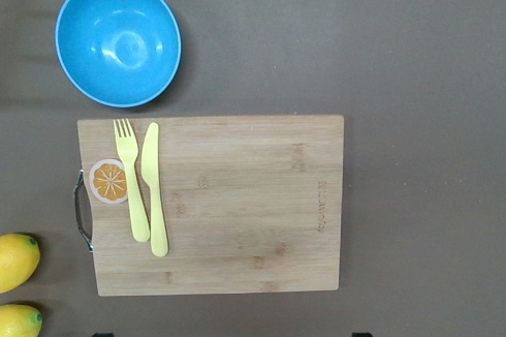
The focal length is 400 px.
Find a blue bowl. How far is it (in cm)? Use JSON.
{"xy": [117, 30], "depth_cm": 46.0}
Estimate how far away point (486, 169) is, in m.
0.530
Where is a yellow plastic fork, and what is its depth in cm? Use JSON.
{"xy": [126, 140], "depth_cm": 48.7}
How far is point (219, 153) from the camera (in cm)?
50.0
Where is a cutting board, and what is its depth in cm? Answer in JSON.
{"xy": [250, 183], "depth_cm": 51.0}
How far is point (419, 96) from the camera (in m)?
0.505
